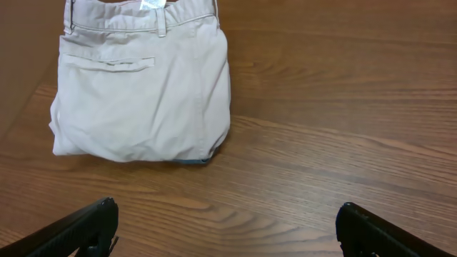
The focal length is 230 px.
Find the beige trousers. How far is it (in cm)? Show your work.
Position in the image: (143, 85)
Opposite edges: (58, 81), (230, 81)
Span in the image = 230 - 58 = 172 px
Physical span: about 24.7 cm
Distance from the camera = focal length * physical span / span in the image = 230 * 24.7 / 172 = 33.0 cm
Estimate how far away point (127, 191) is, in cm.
38.9
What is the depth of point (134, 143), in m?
0.317
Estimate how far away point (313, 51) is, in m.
0.458
